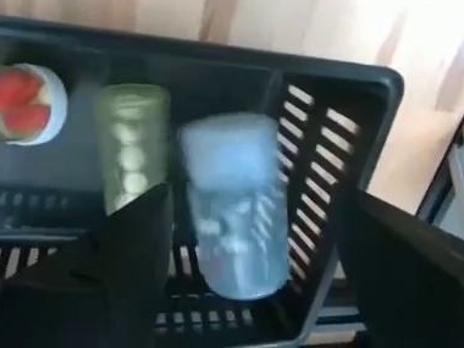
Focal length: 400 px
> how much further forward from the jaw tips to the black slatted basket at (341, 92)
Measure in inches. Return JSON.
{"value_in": 1.3}
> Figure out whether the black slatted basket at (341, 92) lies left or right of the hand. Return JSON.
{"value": "right"}
